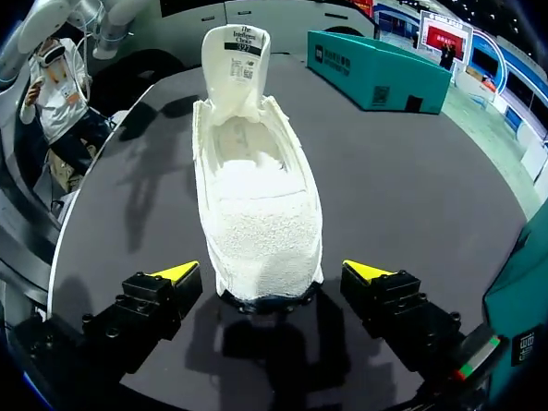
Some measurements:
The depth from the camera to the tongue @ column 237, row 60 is 14 cm.
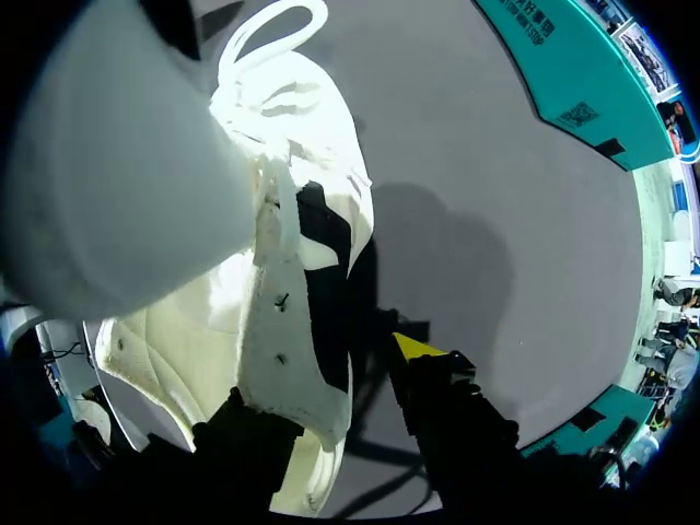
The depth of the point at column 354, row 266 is 15 cm.
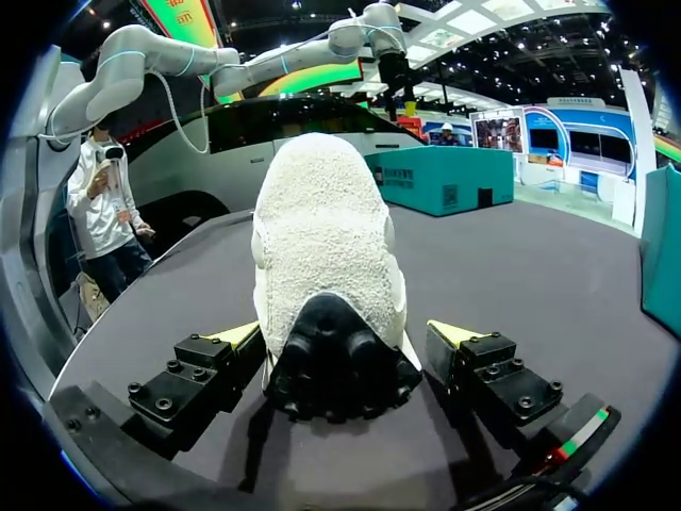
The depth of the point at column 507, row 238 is 27 cm.
